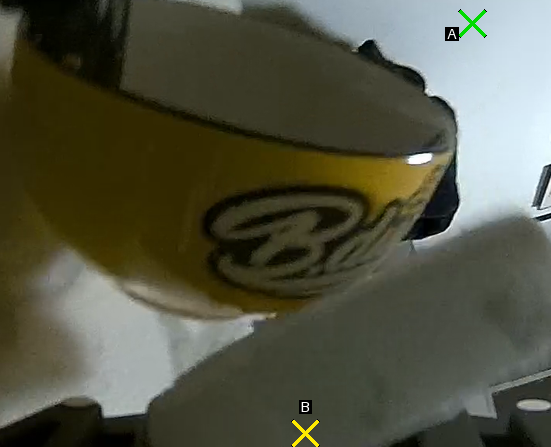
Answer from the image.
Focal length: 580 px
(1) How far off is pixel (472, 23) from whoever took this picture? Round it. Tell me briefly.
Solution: The camera is separated from pixel (472, 23) by 1.30 m.
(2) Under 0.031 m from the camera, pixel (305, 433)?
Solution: no
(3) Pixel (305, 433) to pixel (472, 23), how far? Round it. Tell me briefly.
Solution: The distance from pixel (305, 433) to pixel (472, 23) is 1.41 m.
